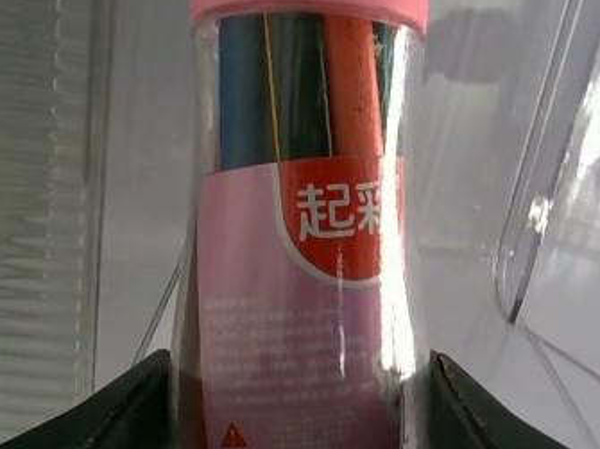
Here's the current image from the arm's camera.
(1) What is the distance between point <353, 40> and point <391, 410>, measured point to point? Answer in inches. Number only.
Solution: 2.3
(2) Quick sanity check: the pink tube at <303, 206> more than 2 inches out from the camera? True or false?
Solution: true
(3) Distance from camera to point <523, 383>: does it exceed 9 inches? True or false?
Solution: true
